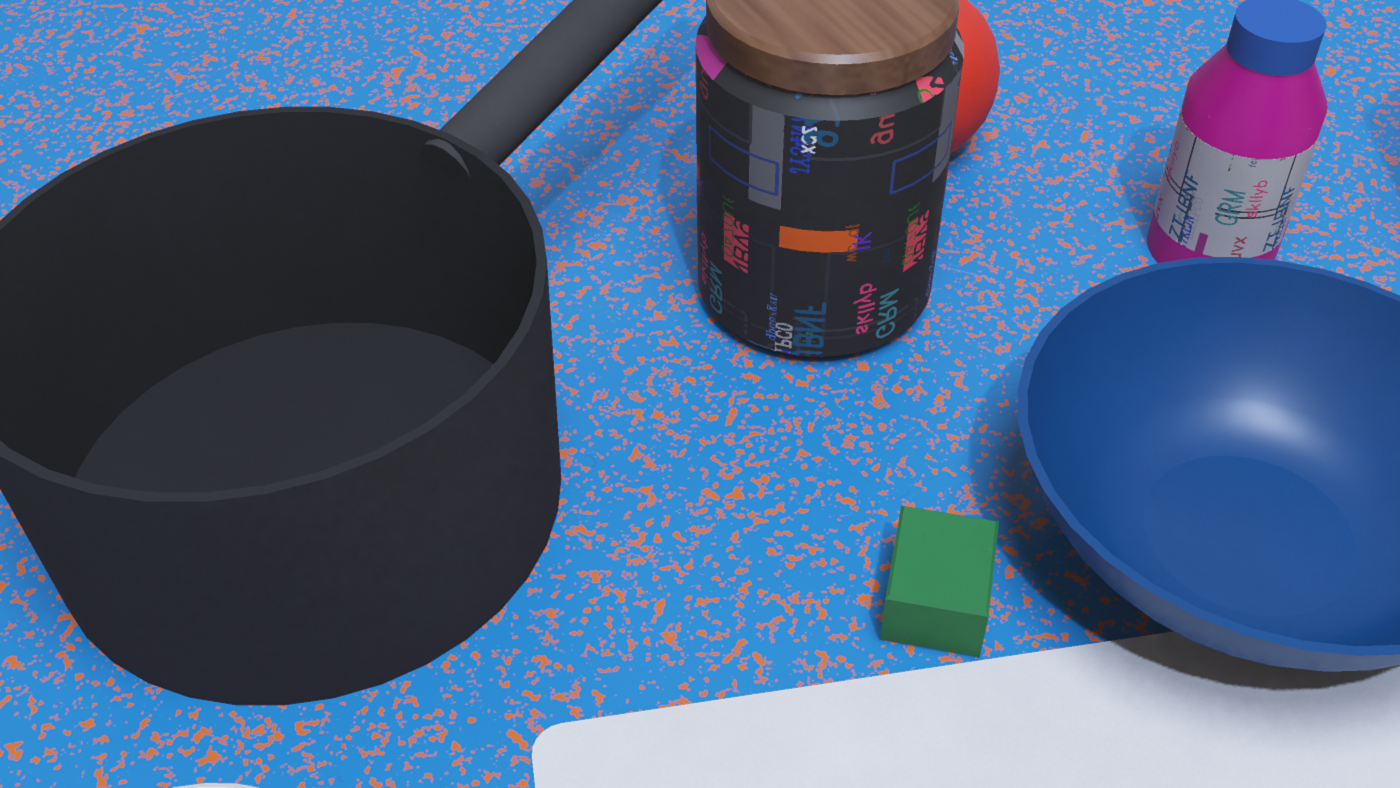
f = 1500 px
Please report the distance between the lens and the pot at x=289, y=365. The camera is 535 mm from the pot at x=289, y=365.
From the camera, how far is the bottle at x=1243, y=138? It's about 520 mm away.
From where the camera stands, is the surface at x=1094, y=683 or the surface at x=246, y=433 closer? the surface at x=1094, y=683
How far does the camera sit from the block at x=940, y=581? Maybe 442 mm.
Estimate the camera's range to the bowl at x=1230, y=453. Roughly 500 mm from the viewpoint.
